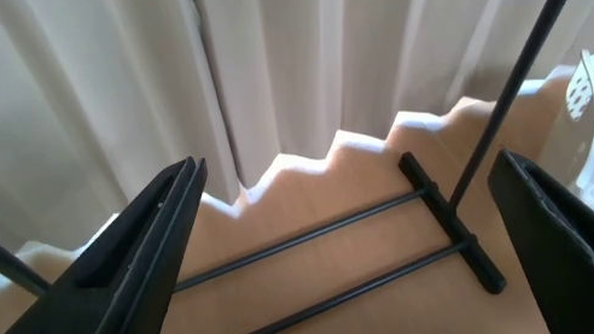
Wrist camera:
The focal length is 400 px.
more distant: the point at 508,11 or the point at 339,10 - The point at 508,11
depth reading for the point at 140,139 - 78.2 cm
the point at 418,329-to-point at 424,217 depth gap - 16.9 cm
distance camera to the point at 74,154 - 77.1 cm
